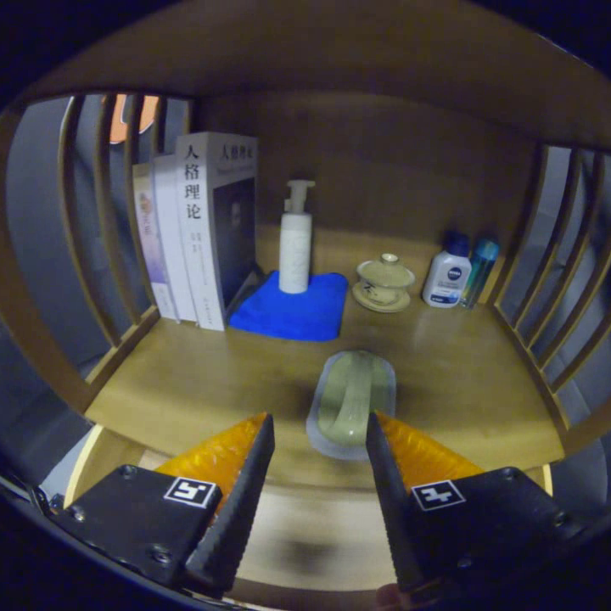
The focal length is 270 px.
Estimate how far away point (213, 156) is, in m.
0.208
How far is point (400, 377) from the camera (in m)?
0.282
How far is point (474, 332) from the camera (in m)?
0.362
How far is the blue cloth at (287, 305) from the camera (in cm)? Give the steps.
Physical span: about 13.1 cm
Edges: (242, 303), (343, 308)
Span in pixels = sqrt((343 - 242)^2 + (308 - 303)^2) = 101 px
Distance from the camera = focal length * physical span / span in pixels = 270 * 13.1 / 101 = 35.0 cm
